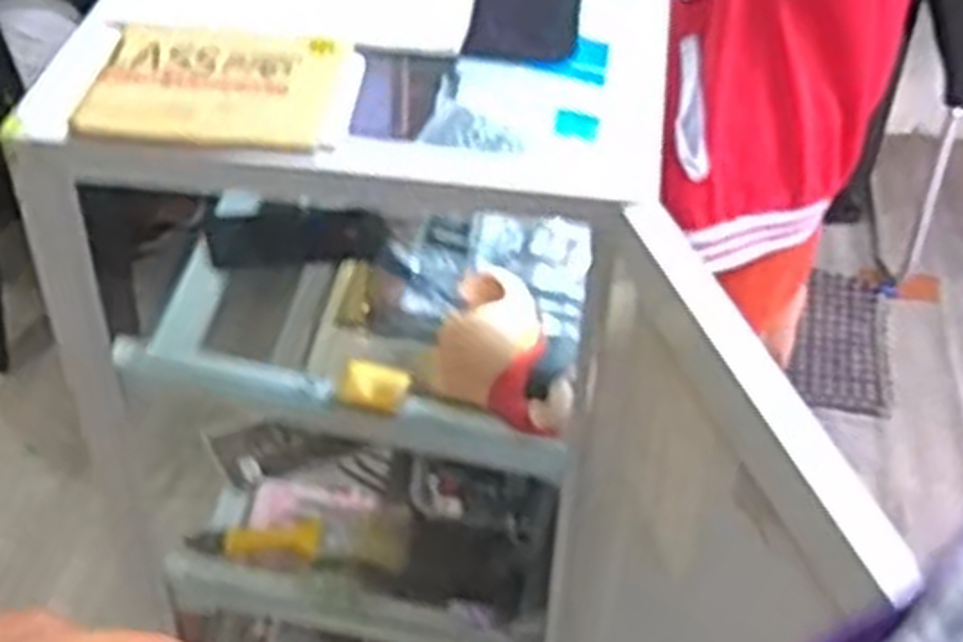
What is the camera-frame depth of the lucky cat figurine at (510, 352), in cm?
93.3
